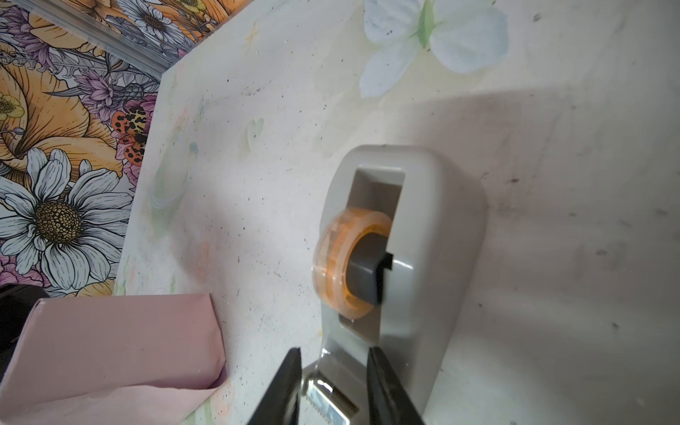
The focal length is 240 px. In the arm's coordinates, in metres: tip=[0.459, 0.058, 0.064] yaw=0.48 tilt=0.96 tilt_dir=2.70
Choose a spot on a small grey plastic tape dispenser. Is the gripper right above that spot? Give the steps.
Small grey plastic tape dispenser: pixel (441, 239)
Spot straight below the gripper: (354, 353)
Error right in the picture: about 0.045 m
Error up in the picture: about 0.041 m
Picture right, in the arm's axes = (cos(yaw), sin(yaw)) = (cos(0.48), sin(0.48)) = (0.887, 0.462)
Picture up, in the arm's axes = (-sin(yaw), cos(yaw)) = (-0.462, 0.887)
Move = error right * picture right + error up * picture up = 0.045 * (0.887, 0.462) + 0.041 * (-0.462, 0.887) = (0.021, 0.057) m
Target = tip + move = (0.459, 0.058) + (0.021, 0.057) = (0.480, 0.115) m
Length of the move = sqrt(0.021^2 + 0.057^2) = 0.061 m
Lined up (within 0.02 m)? 0.061 >= 0.02, so no
